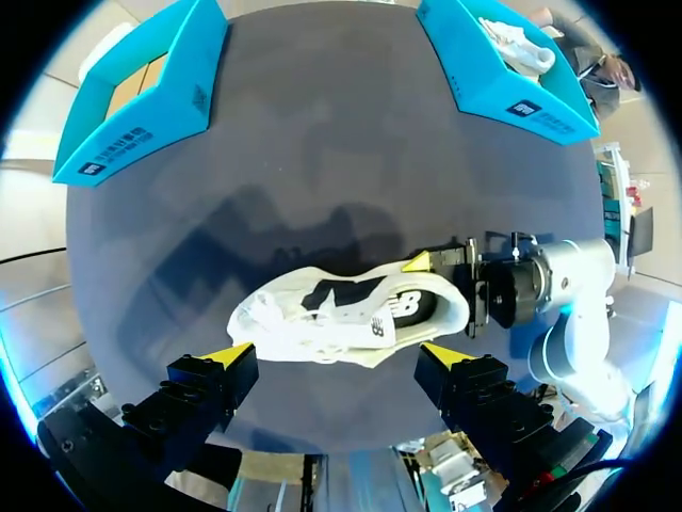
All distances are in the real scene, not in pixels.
Input: how far is it the spot at pixel (305, 356) to the spot at pixel (175, 138)
Output: 38 cm
Input: Between the spot at pixel (491, 208) and the spot at pixel (438, 252), how far is it?
Output: 16 cm
Input: i need the depth for the spot at pixel (326, 237)
Output: 30 cm
Input: Between the spot at pixel (305, 356) and the spot at pixel (217, 258), which is at greater depth?
Output: the spot at pixel (217, 258)
Input: Please compute the straight-line distance between the spot at pixel (427, 246) and the spot at pixel (326, 237).
Output: 14 cm
Input: How far does the camera sit from the spot at pixel (427, 246)?
Output: 31 cm
Input: Camera distance of the spot at pixel (438, 252)?
Output: 26 cm
Input: From this vantage point, how far off is the spot at pixel (491, 208)?
Output: 30 cm
